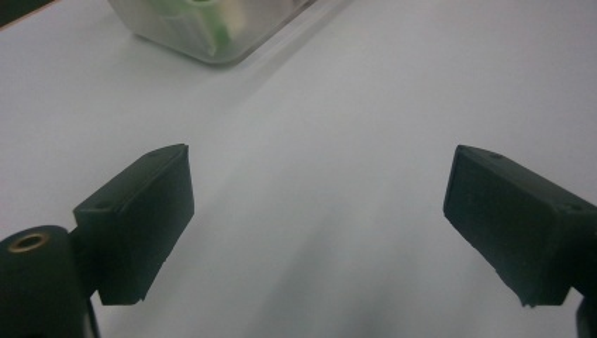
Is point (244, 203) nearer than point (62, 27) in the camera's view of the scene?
Yes

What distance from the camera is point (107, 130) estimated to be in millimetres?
204

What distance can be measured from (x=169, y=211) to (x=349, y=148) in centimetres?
11.3

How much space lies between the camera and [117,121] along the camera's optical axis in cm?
20.9

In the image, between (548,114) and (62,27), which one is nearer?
(548,114)

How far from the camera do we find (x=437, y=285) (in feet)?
0.417

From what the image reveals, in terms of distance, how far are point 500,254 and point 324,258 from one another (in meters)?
0.075

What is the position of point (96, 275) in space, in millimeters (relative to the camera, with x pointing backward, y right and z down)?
(-68, -45, 24)

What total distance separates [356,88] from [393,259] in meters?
0.118

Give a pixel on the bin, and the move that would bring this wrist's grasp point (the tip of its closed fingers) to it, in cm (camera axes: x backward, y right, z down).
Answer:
(211, 42), offset (-10.5, -6.5, -8.4)

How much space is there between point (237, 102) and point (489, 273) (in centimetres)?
17.2

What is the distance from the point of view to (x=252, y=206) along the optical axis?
0.158 meters

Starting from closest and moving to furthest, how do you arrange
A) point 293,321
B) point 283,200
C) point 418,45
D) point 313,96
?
point 293,321 → point 283,200 → point 313,96 → point 418,45

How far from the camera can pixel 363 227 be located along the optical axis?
0.145m

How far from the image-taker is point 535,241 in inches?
2.64

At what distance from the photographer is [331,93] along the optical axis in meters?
0.204

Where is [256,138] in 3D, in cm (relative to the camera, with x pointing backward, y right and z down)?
(-18.6, -2.5, -1.9)

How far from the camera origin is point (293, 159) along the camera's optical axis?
174mm
